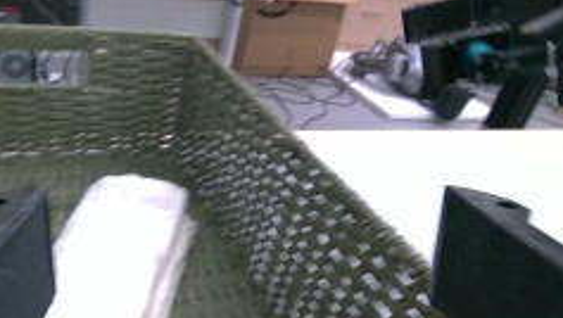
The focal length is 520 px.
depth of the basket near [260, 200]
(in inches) 13.3 inches.
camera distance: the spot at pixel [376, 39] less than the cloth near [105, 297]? Nope.
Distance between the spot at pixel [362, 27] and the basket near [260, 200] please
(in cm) 291.0 centimeters.
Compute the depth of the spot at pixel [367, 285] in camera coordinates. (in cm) 24.9 centimeters.
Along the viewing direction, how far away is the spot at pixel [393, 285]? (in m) 0.236 meters.
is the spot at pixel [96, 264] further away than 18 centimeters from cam Yep.
